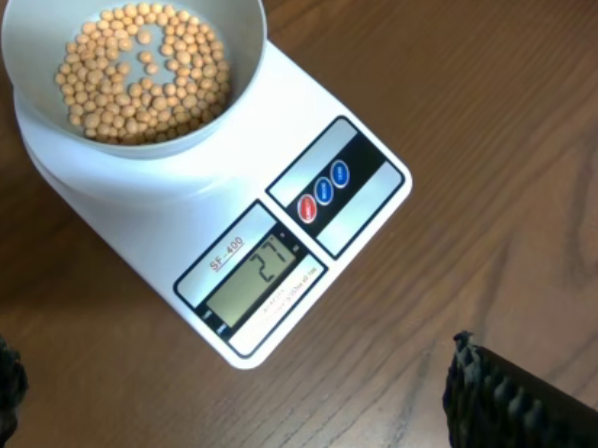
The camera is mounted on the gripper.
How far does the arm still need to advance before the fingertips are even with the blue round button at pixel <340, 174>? 18.2 cm from the fingertips.
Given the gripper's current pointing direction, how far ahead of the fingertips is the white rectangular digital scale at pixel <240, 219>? Approx. 15.7 cm.
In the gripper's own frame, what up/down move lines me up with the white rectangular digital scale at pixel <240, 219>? The gripper should go 4.9 cm down.
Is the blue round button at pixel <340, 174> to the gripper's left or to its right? The blue round button at pixel <340, 174>? right.
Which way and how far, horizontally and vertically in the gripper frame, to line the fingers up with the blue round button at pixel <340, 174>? Shift 5.8 cm right and 3.2 cm down.
